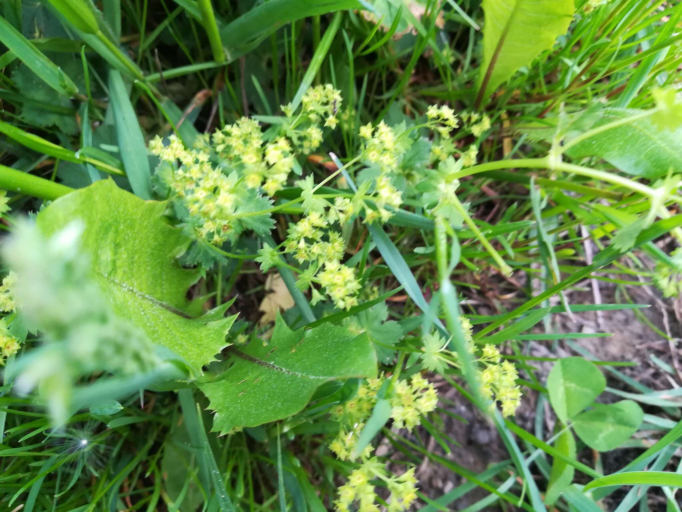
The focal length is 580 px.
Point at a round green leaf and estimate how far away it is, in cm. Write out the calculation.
Location: (608, 424)
Endpoints: (577, 434), (643, 413)
Size in pixels = sqrt((643 - 577)^2 + (434 - 413)^2) = 69 px
True size ≈ 2.6 cm
Distance from the camera = focal length * true size / size in pixels = 580 * 2.6 / 69 = 21.9 cm
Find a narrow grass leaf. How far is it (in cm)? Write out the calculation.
Location: (394, 257)
Endpoints: (330, 155), (443, 331)
Size in pixels = sqrt((443 - 330)^2 + (331 - 155)^2) = 209 px
True size ≈ 6.3 cm
Distance from the camera = focal length * true size / size in pixels = 580 * 6.3 / 209 = 17.5 cm
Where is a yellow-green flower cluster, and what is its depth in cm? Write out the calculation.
Location: (201, 190)
Endpoints: (158, 136), (230, 233)
Size in pixels = sqrt((230 - 158)^2 + (233 - 136)^2) = 121 px
True size ≈ 3.1 cm
Distance from the camera = focal length * true size / size in pixels = 580 * 3.1 / 121 = 14.9 cm
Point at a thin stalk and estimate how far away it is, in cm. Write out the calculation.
Location: (481, 237)
Endpoints: (452, 198), (510, 275)
Size in pixels = sqrt((510 - 452)^2 + (275 - 198)^2) = 96 px
True size ≈ 2.4 cm
Distance from the camera = focal length * true size / size in pixels = 580 * 2.4 / 96 = 14.5 cm
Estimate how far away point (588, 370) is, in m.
0.21
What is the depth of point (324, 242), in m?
0.15
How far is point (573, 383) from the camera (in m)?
0.21
